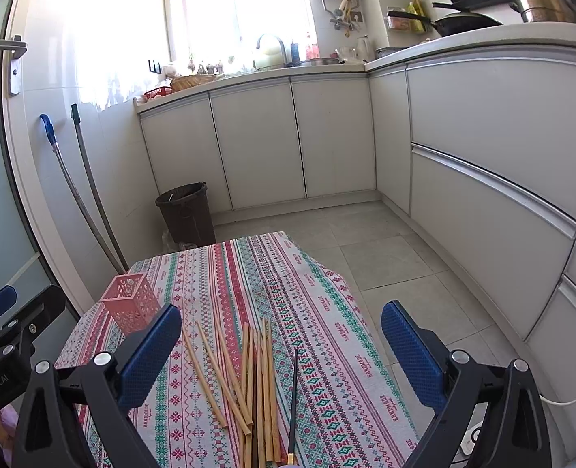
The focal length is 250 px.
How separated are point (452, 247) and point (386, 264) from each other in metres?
0.269

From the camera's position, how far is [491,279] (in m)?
0.524

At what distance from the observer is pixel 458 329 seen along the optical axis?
565 mm

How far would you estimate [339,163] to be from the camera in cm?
127.2

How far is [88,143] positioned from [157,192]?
582 millimetres

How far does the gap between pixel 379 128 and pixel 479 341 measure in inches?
41.20

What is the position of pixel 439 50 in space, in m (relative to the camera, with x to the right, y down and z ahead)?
(0.446, -0.537, 0.478)

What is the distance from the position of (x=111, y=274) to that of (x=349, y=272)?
0.898 m

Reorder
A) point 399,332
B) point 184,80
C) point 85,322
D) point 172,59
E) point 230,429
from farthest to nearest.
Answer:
point 172,59, point 184,80, point 85,322, point 230,429, point 399,332

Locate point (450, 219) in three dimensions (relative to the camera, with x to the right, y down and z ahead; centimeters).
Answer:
(54.7, -5.0, 71.3)

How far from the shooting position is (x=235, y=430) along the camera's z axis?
230 mm

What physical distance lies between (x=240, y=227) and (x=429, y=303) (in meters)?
1.011

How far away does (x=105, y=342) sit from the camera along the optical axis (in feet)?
1.188

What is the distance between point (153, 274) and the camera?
558 millimetres

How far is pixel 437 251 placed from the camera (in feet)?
2.891

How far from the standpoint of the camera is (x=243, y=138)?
3.859 ft

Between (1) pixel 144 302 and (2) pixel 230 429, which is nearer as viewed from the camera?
(2) pixel 230 429

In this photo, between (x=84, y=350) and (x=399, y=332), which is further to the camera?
(x=84, y=350)

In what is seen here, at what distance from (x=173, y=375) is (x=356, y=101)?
51.75 inches

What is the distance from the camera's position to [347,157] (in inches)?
49.48

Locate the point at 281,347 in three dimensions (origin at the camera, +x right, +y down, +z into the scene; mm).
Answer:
(-9, 169, 347)

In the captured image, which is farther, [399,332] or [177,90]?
[177,90]

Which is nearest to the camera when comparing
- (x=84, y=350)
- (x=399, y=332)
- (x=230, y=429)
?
(x=399, y=332)
